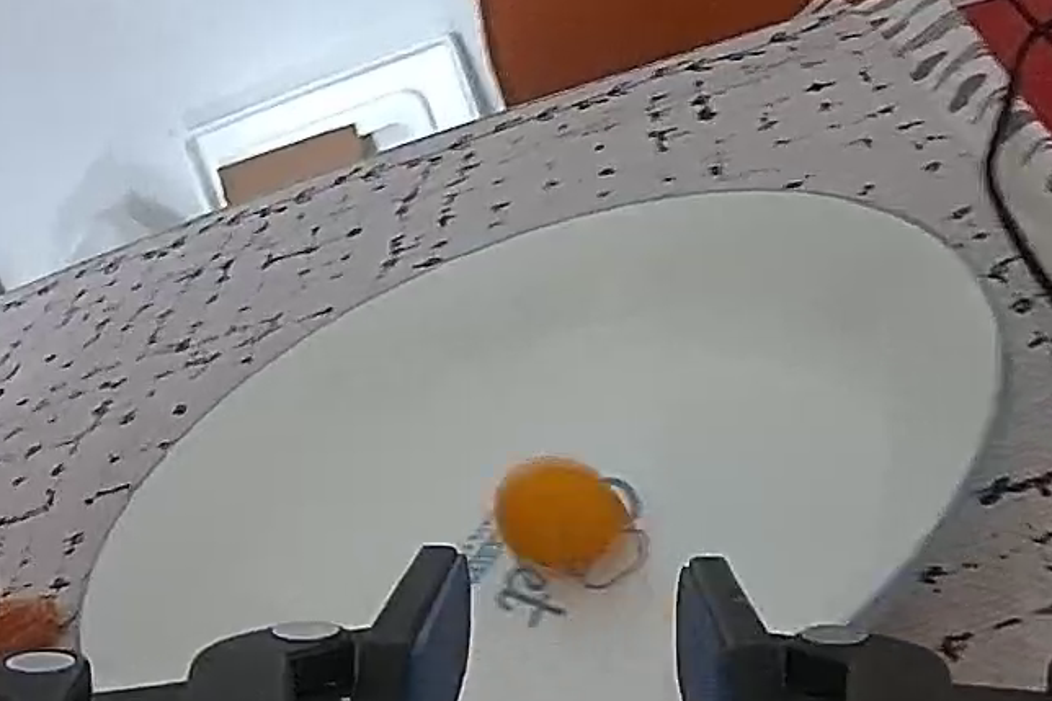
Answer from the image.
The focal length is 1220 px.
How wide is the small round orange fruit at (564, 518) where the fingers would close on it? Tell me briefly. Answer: Best guess: 2.7 cm.
